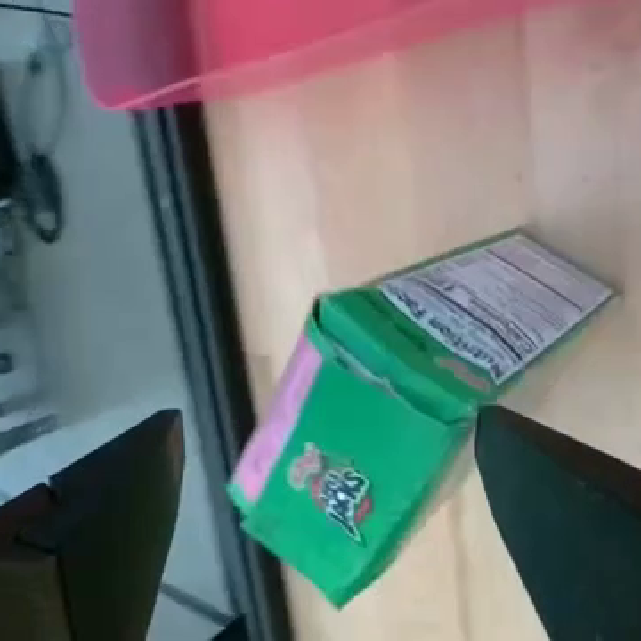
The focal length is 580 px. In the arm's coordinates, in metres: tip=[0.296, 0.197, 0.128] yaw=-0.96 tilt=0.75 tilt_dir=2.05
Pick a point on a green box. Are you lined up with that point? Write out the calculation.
Green box: at (403, 419)
Spot straight below the gripper: (344, 418)
Offset right in the image ≈ 0.012 m
Offset up in the image ≈ 0.003 m
Image right, in the arm's axes = (cos(yaw), sin(yaw)) = (cos(-0.96), sin(-0.96)) = (0.574, -0.819)
Image up, in the arm's axes = (-sin(yaw), cos(yaw)) = (0.819, 0.574)
Move = offset right · image right + offset up · image up = 0.012 · (0.574, -0.819) + 0.003 · (0.819, 0.574) = (0.009, -0.008) m
Target = tip + move = (0.296, 0.197) + (0.009, -0.008) = (0.305, 0.189) m
Distance to move = √(0.009² + (-0.008)²) = 0.012 m
Lined up (within 0.02 m)? 0.012 < 0.02, so yes
